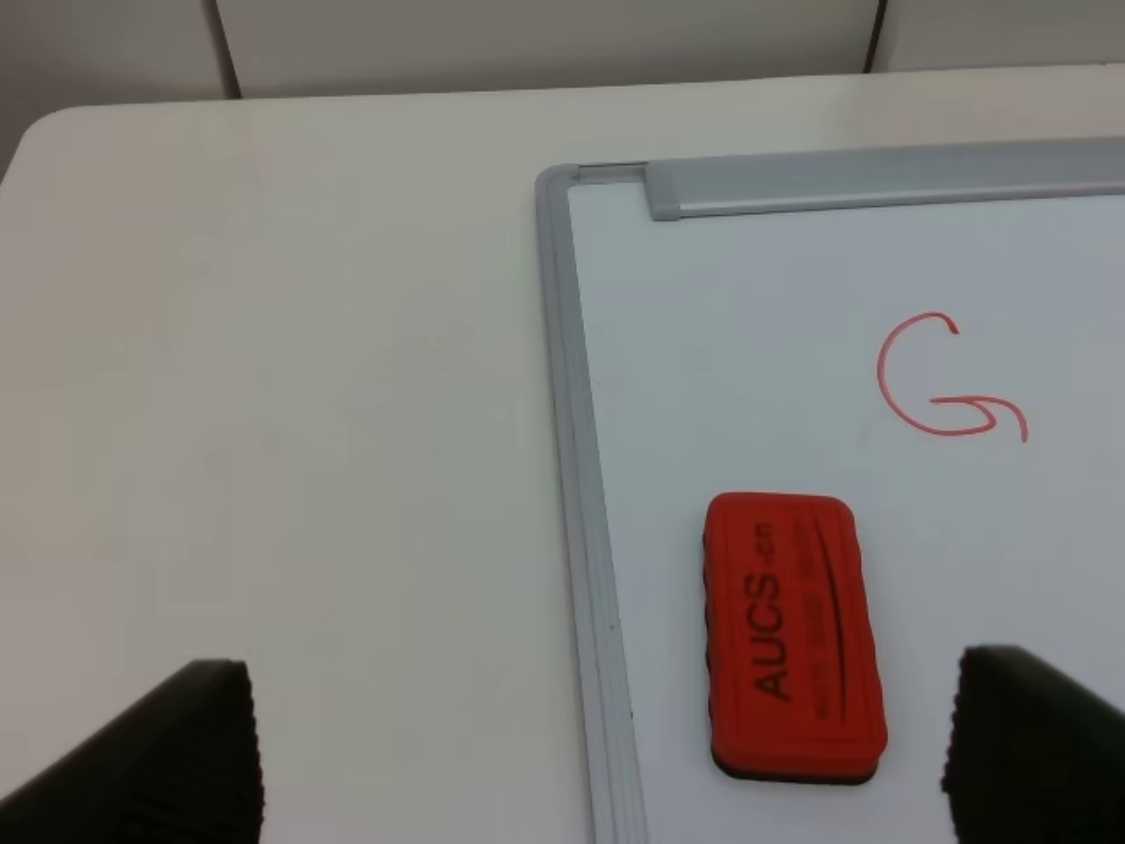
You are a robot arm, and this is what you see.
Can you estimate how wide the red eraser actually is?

2.3 inches

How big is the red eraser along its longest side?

4.3 inches

